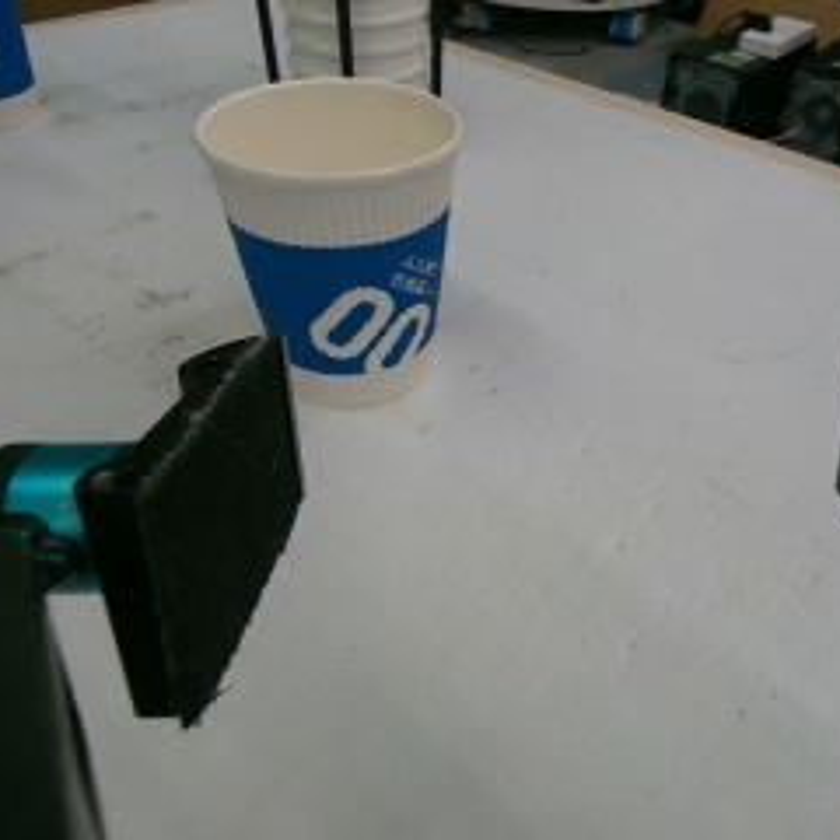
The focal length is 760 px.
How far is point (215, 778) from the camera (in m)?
0.17
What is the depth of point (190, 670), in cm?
8.0
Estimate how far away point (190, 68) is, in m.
0.52
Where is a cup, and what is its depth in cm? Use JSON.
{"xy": [327, 148], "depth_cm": 26.4}
